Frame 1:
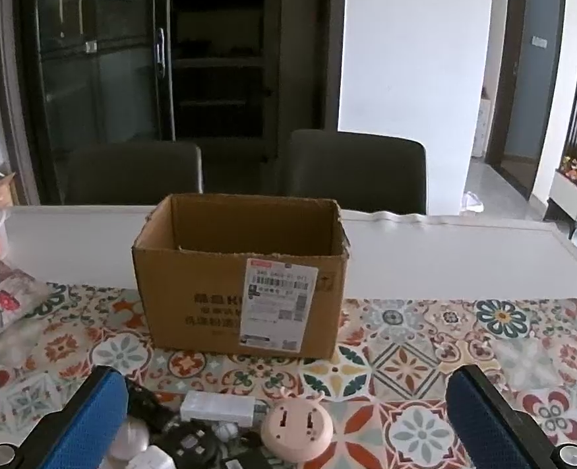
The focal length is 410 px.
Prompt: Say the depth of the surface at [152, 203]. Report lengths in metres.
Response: 0.905 m

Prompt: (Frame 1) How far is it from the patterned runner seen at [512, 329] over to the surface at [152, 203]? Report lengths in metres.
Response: 0.779 m

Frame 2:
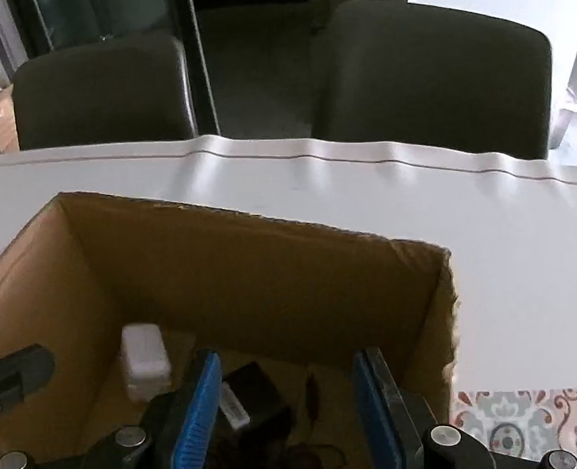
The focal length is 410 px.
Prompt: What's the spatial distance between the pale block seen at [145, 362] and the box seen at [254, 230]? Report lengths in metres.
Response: 0.132 m

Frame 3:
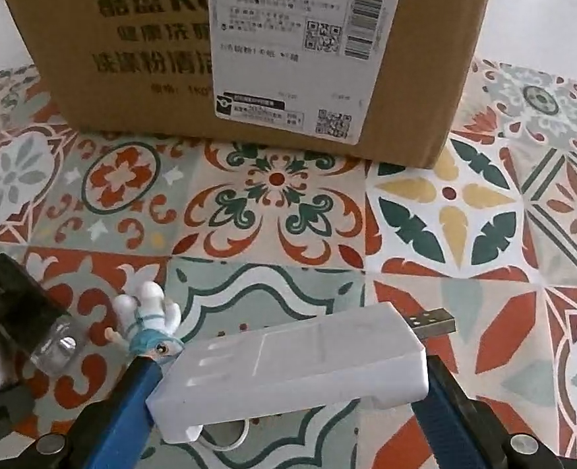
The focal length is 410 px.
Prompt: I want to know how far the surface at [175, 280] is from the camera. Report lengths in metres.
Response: 0.185 m

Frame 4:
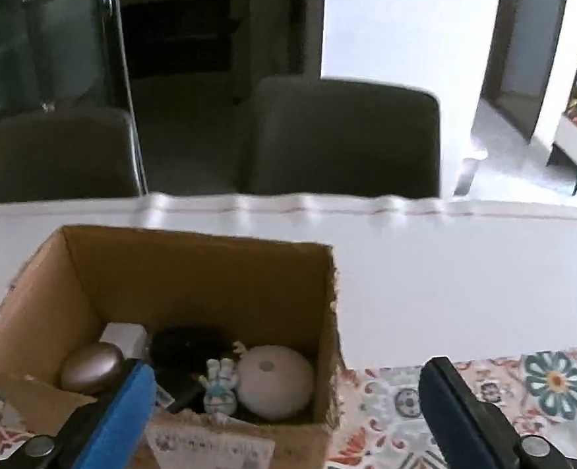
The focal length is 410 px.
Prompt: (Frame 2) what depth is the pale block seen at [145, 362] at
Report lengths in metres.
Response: 0.254 m

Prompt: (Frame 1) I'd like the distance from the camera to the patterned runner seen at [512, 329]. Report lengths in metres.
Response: 0.543 m

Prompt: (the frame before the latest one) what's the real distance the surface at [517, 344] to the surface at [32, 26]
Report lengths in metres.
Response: 0.294 m

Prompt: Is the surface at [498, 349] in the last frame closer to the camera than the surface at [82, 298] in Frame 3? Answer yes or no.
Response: no

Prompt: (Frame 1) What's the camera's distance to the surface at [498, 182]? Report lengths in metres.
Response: 3.207 m

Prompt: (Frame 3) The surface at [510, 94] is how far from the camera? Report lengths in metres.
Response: 0.251 m

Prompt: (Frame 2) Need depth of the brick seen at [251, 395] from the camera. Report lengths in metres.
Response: 0.248 m

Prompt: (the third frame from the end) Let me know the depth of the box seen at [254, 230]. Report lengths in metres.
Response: 0.198 m

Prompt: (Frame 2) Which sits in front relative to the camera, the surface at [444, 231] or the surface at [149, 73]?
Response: the surface at [444, 231]

